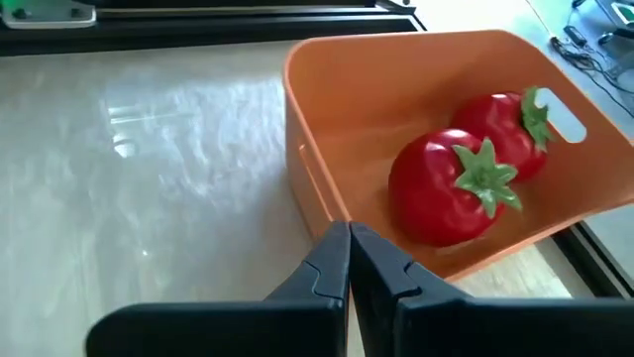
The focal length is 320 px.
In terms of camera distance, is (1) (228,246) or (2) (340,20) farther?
(2) (340,20)

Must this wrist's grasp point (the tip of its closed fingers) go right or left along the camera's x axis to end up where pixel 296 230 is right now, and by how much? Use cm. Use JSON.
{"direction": "left", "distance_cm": 2.7}

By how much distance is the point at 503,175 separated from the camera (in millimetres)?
175

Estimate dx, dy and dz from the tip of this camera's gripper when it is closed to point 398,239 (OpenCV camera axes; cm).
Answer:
(3.9, 2.0, 10.0)

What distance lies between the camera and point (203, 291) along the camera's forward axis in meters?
0.171

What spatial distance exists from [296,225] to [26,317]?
13.8 cm

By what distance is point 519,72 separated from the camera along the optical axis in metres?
0.241

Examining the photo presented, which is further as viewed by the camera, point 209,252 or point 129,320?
point 209,252

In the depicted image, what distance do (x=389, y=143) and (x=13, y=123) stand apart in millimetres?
248

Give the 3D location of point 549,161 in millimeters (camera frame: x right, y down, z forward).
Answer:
(166, -14, 234)

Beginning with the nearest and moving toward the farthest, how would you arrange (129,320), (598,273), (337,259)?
(129,320) < (337,259) < (598,273)

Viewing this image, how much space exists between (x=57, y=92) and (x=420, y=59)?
24.5cm

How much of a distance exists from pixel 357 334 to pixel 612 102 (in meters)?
2.803

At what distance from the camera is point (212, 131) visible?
22.5 centimetres

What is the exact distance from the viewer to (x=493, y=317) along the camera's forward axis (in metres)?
0.034

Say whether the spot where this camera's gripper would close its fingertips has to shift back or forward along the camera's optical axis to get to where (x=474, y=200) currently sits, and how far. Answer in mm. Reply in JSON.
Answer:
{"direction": "forward", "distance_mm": 61}

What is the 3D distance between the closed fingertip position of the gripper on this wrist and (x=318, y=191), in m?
0.045

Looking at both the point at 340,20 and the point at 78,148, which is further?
the point at 340,20

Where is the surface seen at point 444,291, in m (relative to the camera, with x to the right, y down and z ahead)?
(0.023, 0.021, 0.062)

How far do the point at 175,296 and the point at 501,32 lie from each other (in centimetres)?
27.0

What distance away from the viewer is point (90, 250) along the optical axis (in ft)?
0.551

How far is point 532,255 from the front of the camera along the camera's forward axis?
0.769 feet

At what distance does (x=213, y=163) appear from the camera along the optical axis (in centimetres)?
21.2

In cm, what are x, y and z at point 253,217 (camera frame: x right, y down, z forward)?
(-4.3, 2.3, 19.9)

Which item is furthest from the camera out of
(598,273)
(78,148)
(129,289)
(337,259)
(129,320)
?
(598,273)

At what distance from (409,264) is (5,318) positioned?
18.5 centimetres

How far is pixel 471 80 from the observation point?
252 millimetres
